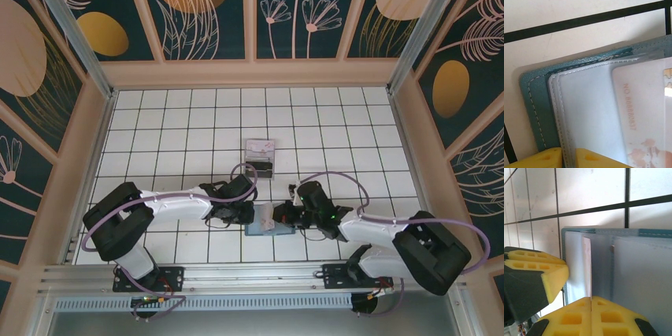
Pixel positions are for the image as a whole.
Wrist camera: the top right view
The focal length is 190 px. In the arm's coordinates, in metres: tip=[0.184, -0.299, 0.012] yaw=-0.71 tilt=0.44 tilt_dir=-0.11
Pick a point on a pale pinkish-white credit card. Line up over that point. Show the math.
Pale pinkish-white credit card: pixel (651, 115)
Spot straight below the gripper: (567, 155)
Offset right in the image ≈ 0.044 m
Offset up in the image ≈ 0.019 m
Image right, in the arm's axes = (cos(yaw), sin(yaw)) = (cos(-0.71), sin(-0.71)) = (0.758, -0.652)
Image up, in the arm's axes = (-sin(yaw), cos(yaw)) = (0.652, 0.758)
Move = offset right · image right + offset up · image up = 0.044 · (0.758, -0.652) + 0.019 · (0.652, 0.758) = (0.046, -0.014) m
New position = tip + move = (0.184, -0.299) + (0.046, -0.014) = (0.230, -0.313) m
Length of the move = √(0.046² + (-0.014)²) = 0.048 m
Lined up before moving (within 0.02 m)? 0.048 ≥ 0.02, so no
